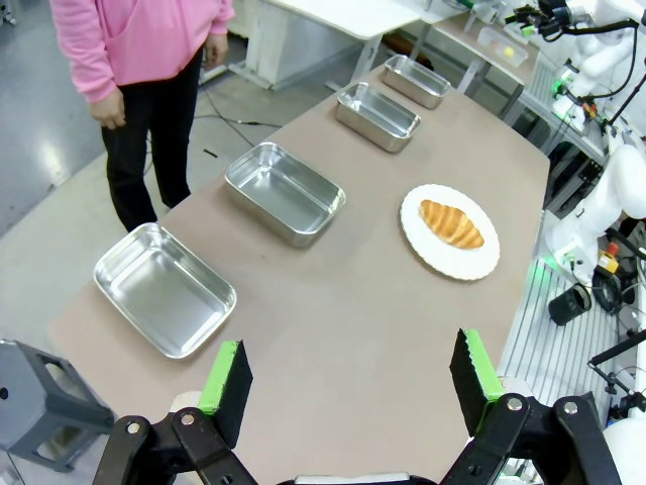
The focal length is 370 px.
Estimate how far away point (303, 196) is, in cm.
64.5
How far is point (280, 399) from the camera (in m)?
0.458
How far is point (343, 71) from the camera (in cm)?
253.6
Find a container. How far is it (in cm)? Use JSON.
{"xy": [290, 197], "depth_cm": 64.1}
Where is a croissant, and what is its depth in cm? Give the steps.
Position in the image: (449, 222)
Endpoints: (426, 200), (474, 248)
Size in the image = sqrt((474 - 426)^2 + (248 - 200)^2) = 68 px
Actual size: about 13.4 cm
Distance from the camera = focal length * actual size / size in the image = 370 * 13.4 / 68 = 72.9 cm
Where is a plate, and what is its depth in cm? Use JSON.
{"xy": [458, 263], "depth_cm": 65.7}
